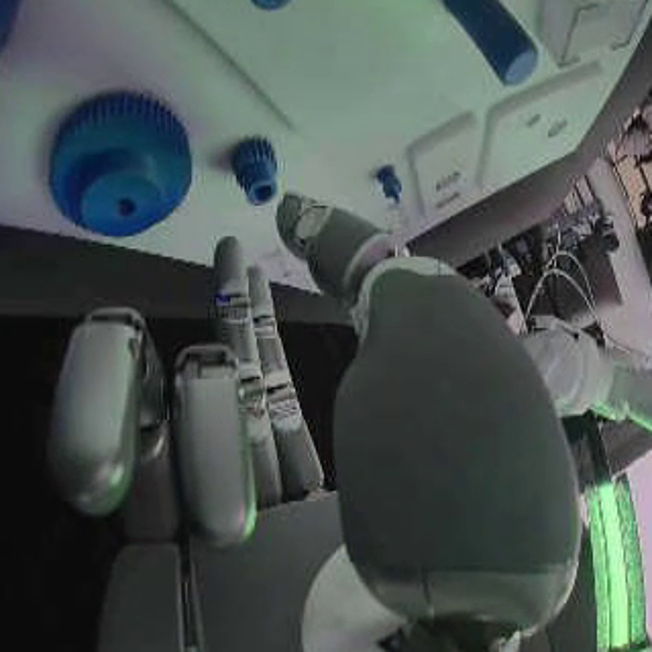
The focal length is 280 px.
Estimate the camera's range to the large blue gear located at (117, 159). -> Roughly 0.076 m
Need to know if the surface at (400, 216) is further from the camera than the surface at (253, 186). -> Yes
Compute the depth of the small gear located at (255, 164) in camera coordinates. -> Roughly 0.119 m
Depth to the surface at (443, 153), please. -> Roughly 0.175 m
